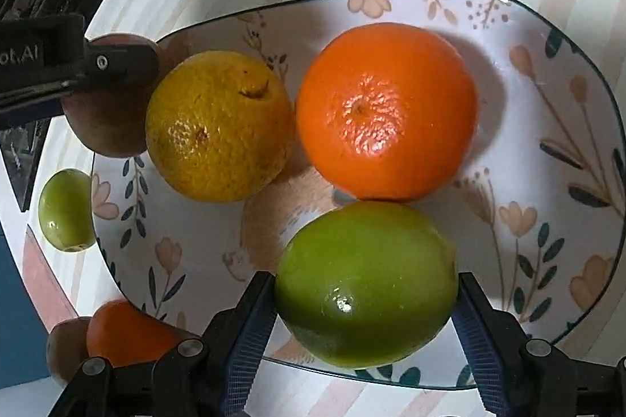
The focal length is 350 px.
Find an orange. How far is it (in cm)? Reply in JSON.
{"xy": [388, 109], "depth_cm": 9.7}
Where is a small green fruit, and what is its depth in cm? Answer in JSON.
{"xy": [64, 217], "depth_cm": 16.6}
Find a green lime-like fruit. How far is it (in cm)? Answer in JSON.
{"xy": [365, 280], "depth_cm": 8.8}
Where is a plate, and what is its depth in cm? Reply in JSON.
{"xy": [508, 41], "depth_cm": 12.3}
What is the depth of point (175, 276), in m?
0.168
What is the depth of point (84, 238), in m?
0.179
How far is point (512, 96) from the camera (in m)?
0.130
